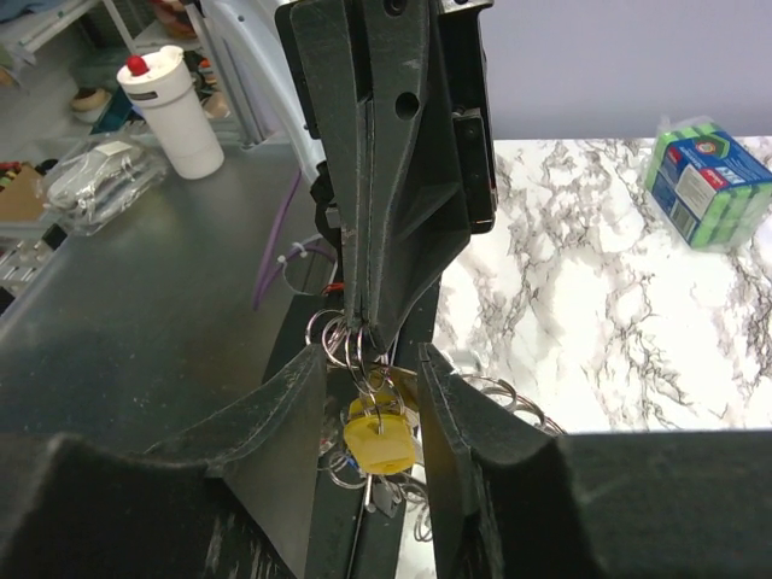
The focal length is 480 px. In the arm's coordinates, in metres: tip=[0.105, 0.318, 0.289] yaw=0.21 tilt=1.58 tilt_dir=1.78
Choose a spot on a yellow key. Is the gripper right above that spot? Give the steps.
Yellow key: at (379, 440)
Going straight down, the gripper lands at: (369, 354)
Offset right in the picture ≈ 0.000 m
Offset up in the picture ≈ -0.017 m
Picture right, in the arm's axes = (cos(yaw), sin(yaw)) = (cos(0.21), sin(0.21)) = (0.978, 0.208)
Picture up, in the arm's axes = (-sin(yaw), cos(yaw)) = (-0.208, 0.978)
Move = offset right × picture right + offset up × picture up = 0.000 × (0.978, 0.208) + (-0.017) × (-0.208, 0.978) = (0.004, -0.017) m
Goal = tip + move = (0.105, 0.318) + (0.004, -0.017) = (0.109, 0.301) m
Distance to move = √(0.004² + (-0.017)²) = 0.017 m
Lined up (within 0.02 m)? 0.017 < 0.02, so yes
